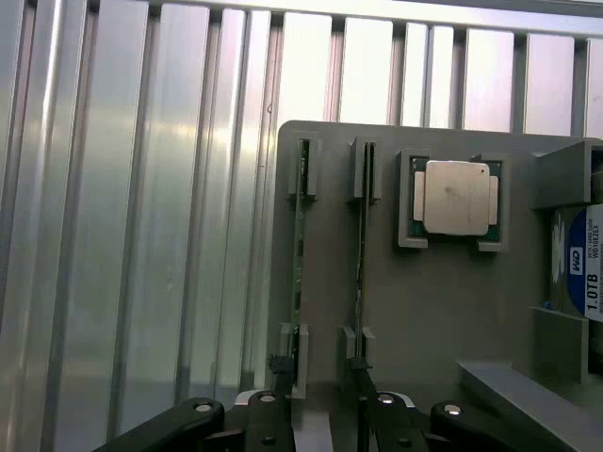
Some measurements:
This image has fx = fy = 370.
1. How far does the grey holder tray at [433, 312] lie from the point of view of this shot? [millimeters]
223 millimeters.
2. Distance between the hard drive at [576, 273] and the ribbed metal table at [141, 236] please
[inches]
9.9 inches.
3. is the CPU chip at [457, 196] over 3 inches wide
No.
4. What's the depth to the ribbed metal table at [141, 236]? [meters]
0.229 meters.
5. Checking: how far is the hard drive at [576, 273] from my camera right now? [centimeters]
19.9 centimeters.
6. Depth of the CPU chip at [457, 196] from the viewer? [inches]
8.4 inches.
